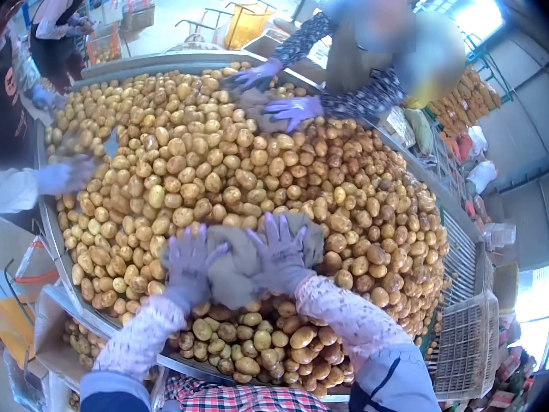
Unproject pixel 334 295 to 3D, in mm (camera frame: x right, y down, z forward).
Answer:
(107, 155, 346)

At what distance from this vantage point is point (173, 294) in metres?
0.333

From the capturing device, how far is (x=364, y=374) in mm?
222

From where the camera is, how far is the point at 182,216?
1.461 ft

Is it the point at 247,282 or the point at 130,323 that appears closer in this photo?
the point at 130,323

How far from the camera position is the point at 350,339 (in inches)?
11.64

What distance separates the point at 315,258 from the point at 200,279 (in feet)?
0.793

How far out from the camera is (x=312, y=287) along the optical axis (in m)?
0.364

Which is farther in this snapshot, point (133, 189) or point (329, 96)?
point (329, 96)

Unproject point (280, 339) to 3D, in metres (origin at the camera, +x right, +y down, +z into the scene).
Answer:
(0.016, 0.290, 0.408)

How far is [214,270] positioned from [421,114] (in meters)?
2.868

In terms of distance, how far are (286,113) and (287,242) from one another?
352 millimetres

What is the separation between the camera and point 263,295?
0.436 metres

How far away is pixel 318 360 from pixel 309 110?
0.657 metres

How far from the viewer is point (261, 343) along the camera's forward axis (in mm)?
395

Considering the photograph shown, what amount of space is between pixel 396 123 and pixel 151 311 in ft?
6.308

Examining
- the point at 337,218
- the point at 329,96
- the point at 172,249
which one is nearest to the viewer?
the point at 172,249

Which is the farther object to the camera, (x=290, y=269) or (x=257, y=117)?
(x=257, y=117)

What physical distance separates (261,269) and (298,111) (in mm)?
436

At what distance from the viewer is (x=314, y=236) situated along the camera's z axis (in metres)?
0.458

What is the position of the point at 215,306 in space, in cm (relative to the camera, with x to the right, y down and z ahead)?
(-13.4, 23.2, 44.7)

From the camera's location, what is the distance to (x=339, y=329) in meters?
0.316

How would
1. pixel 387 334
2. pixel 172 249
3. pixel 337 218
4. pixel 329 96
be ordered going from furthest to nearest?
pixel 329 96 → pixel 337 218 → pixel 172 249 → pixel 387 334
